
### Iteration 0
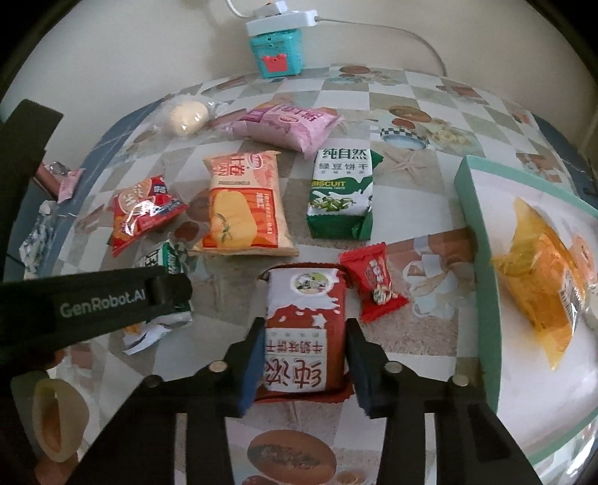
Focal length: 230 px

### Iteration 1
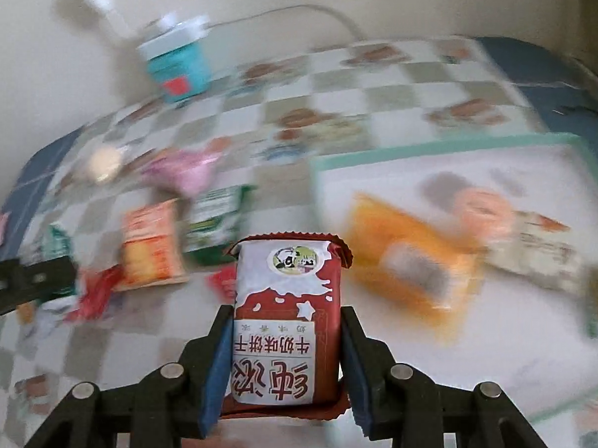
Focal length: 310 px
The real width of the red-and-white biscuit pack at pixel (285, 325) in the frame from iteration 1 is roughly 3.9 cm.
